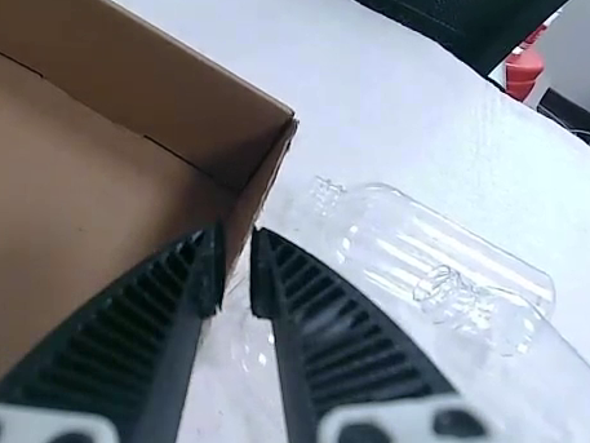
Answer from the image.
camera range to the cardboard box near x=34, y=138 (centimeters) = 23.7
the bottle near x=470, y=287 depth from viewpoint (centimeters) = 30.1
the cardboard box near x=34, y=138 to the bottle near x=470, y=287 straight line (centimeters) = 22.2
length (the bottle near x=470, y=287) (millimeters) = 138
